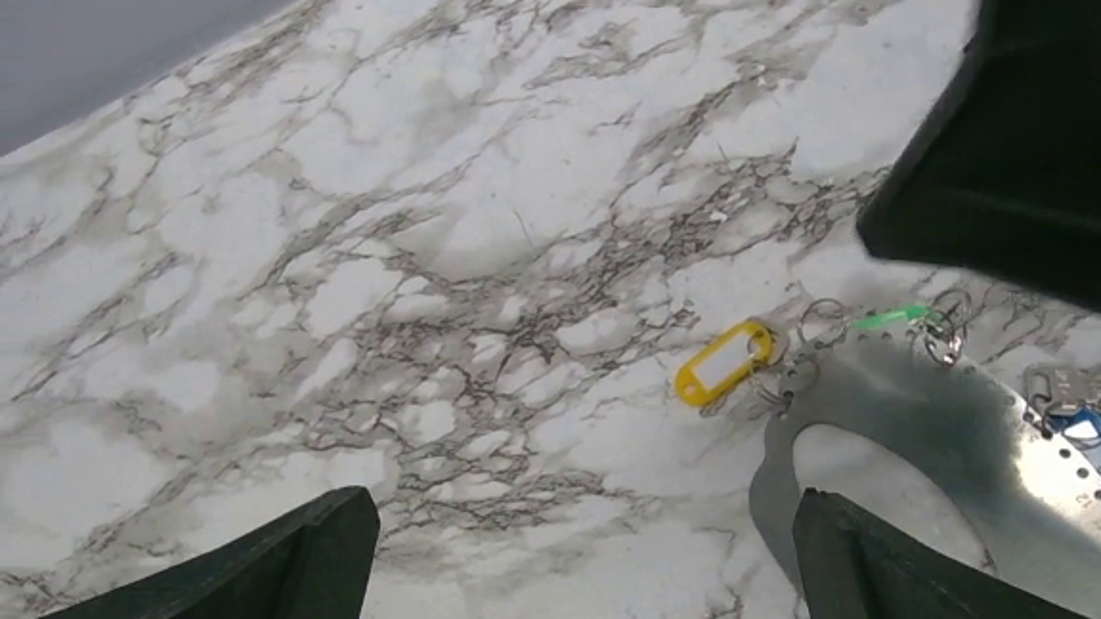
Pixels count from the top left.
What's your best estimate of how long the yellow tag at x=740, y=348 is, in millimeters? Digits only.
50

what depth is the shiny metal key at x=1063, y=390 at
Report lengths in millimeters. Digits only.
303

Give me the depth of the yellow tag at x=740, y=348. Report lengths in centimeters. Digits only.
34

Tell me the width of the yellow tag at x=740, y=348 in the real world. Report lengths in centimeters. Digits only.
2

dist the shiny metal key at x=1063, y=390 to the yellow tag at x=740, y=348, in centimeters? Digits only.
13

